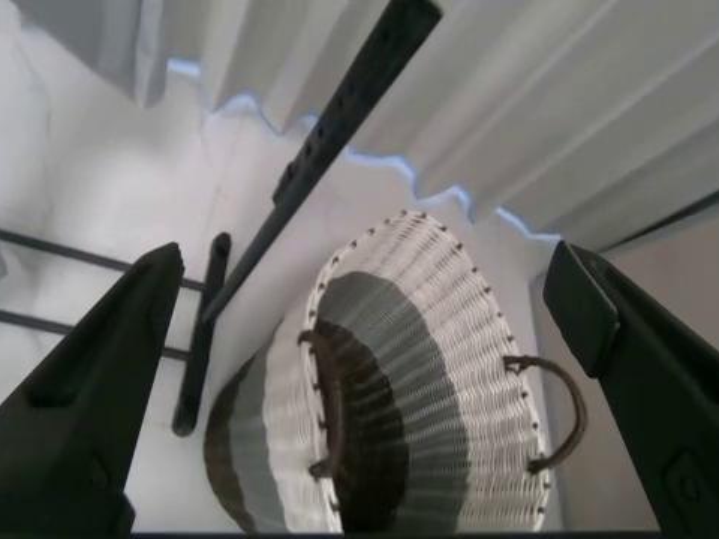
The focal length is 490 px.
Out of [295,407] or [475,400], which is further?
[475,400]

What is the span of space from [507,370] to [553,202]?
2.966 ft

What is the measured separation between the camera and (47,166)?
912 millimetres

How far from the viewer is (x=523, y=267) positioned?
1500mm

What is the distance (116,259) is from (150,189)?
183 millimetres

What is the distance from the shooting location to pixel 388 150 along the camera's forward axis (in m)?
1.34

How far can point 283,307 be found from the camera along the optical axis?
41.37 inches

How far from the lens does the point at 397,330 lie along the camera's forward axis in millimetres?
858

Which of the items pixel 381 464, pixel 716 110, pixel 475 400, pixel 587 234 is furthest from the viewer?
pixel 587 234

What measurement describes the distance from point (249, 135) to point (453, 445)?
0.85 meters

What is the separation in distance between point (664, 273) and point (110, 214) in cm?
122.5

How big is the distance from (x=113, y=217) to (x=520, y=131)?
0.94 metres

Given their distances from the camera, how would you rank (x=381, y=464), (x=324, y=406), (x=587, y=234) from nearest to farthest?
(x=324, y=406), (x=381, y=464), (x=587, y=234)

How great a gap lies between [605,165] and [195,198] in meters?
1.03

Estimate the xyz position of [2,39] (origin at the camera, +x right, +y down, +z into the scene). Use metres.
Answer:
(-0.757, -0.488, 0.973)

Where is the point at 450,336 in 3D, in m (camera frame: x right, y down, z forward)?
(0.142, 0.104, 0.774)

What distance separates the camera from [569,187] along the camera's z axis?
1.38 m

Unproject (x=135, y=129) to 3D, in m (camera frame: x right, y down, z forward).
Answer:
(-0.494, -0.310, 1.041)

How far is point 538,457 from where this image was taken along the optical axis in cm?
61.5

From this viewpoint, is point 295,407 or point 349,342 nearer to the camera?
point 295,407

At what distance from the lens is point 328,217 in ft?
3.96

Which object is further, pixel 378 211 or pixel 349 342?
pixel 378 211

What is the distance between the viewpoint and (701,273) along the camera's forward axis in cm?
109.4
